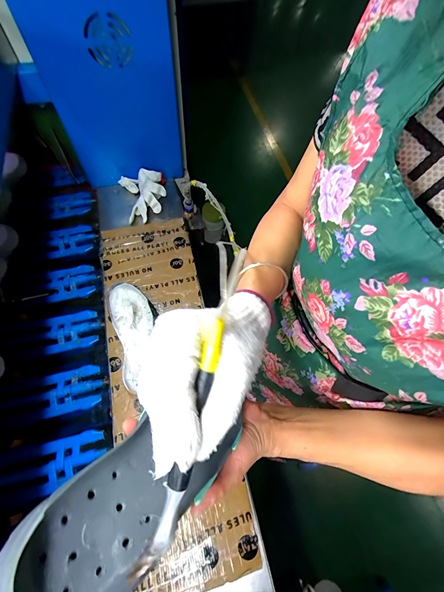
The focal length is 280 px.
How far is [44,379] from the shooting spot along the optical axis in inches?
24.77

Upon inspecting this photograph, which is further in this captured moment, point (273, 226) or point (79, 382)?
point (79, 382)

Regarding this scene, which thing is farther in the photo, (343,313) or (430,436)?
(430,436)

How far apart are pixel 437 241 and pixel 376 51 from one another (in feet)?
0.387

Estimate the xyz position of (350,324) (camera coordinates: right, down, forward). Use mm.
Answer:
(101, 22, 218)

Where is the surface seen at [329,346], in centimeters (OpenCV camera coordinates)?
(10.2, 4.8, 26.3)

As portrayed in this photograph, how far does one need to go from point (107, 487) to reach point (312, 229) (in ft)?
0.845

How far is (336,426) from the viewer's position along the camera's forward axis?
30.8cm

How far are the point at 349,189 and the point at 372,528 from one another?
1598mm

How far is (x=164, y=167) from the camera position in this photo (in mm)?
1200

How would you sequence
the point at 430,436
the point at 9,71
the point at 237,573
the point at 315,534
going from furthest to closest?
1. the point at 315,534
2. the point at 9,71
3. the point at 237,573
4. the point at 430,436

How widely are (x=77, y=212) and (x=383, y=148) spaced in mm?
903

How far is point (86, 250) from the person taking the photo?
81.0cm

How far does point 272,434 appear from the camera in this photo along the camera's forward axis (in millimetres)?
300

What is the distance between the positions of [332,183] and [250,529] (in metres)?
0.569

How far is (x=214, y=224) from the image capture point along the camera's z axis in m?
0.902

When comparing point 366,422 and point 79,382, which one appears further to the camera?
point 79,382

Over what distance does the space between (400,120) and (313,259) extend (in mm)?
105

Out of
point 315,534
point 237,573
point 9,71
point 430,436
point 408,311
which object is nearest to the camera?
point 408,311

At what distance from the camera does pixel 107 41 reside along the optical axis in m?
0.549

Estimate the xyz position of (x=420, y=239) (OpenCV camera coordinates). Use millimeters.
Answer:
(114, -32, 159)

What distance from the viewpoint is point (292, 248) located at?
13.27 inches

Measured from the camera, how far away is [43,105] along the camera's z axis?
2.170 ft
